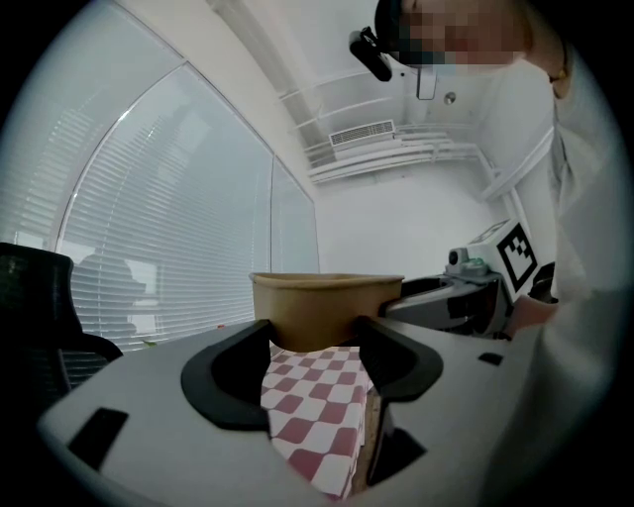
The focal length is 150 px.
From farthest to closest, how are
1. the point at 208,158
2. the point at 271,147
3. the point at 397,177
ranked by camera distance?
the point at 397,177
the point at 271,147
the point at 208,158

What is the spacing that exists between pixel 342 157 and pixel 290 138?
78.4cm

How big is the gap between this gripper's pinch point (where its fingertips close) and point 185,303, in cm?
67.1

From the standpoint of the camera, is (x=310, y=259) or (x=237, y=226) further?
(x=310, y=259)

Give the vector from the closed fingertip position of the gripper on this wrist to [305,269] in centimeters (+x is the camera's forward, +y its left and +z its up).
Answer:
(148.5, 11.0, -15.7)

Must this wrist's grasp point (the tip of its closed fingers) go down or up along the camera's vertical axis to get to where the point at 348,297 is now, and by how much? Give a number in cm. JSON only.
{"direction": "up", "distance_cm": 2.3}

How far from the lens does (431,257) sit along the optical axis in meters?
1.759

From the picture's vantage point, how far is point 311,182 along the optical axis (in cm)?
226.8

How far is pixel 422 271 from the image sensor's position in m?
1.776

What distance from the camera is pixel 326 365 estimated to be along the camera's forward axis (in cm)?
54.9

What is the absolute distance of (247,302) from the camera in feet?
2.621

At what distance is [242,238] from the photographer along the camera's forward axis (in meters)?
0.846

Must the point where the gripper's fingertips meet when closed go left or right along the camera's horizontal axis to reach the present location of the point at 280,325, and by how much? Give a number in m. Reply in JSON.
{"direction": "left", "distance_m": 0.029}

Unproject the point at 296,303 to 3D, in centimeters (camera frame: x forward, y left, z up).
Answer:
(8.2, 1.0, -3.0)

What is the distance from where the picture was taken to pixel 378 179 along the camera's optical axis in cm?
225.2

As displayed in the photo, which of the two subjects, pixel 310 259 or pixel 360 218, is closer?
pixel 310 259

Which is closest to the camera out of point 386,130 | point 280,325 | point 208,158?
point 280,325

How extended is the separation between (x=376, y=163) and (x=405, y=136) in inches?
24.53

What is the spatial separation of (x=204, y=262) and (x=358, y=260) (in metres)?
1.890

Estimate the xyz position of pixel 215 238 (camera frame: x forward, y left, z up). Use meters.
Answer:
(0.671, 0.502, 0.062)

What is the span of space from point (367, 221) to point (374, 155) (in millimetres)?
965

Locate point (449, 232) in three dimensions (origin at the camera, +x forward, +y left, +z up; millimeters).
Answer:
(1713, -1930, 263)

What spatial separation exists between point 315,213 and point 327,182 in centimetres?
77.2

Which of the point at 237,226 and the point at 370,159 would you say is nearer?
the point at 237,226

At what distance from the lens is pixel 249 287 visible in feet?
2.751

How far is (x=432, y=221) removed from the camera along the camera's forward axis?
1.832 metres

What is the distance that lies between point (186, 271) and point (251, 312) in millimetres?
440
